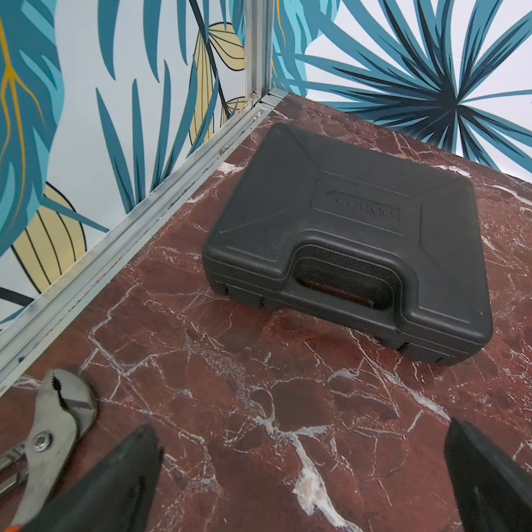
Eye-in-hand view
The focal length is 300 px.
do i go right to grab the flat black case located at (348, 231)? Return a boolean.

true

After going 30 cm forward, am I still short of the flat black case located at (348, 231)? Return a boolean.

false

